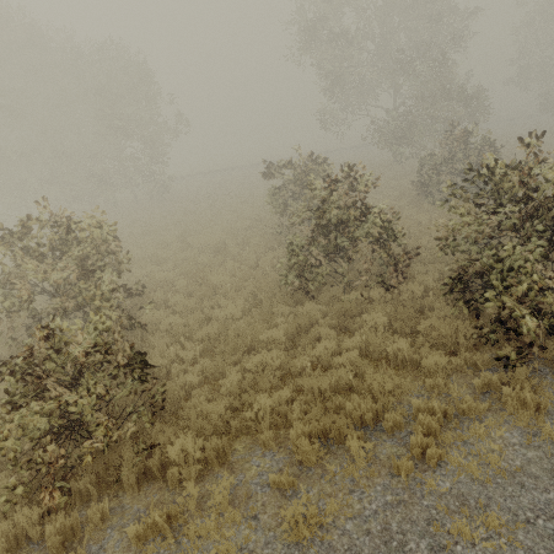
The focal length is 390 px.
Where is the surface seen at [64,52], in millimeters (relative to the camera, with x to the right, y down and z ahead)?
(-14383, -15252, 25605)

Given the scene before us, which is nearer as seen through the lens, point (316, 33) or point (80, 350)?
point (80, 350)

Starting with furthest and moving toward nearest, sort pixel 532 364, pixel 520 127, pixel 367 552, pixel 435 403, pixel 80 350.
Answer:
pixel 520 127
pixel 532 364
pixel 435 403
pixel 80 350
pixel 367 552

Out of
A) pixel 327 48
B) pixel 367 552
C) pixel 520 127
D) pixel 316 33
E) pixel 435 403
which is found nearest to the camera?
pixel 367 552

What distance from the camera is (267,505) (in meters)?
5.32

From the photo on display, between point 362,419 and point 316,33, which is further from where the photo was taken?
point 316,33

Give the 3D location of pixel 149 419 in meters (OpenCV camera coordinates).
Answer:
(-2.29, 2.53, 7.22)

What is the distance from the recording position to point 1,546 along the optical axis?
5.08m

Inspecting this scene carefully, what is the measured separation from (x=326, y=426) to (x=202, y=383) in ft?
10.3

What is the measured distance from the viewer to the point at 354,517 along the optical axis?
4980 millimetres

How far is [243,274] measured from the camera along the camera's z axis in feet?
40.9

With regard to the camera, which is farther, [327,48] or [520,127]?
[520,127]

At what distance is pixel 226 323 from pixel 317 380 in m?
3.33

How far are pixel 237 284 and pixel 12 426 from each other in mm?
7497

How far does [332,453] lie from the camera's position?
5.92m

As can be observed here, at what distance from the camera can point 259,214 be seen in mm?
20539

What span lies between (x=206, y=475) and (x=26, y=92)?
30.1 metres

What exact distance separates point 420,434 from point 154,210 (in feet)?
83.1

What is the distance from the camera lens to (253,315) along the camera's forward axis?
32.5 feet

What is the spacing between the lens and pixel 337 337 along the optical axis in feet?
29.2
